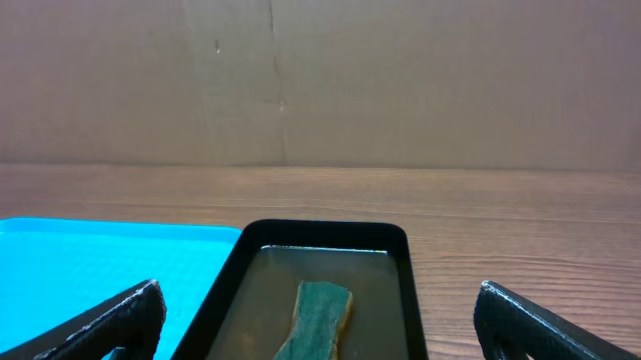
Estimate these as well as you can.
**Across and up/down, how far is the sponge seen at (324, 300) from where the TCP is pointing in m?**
right 0.005; down 0.146

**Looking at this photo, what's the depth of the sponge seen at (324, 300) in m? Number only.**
0.286

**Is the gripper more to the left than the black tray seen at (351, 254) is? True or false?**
True

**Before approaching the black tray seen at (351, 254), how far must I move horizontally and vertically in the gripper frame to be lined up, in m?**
right 0.038; down 0.173

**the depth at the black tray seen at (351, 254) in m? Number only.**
0.389

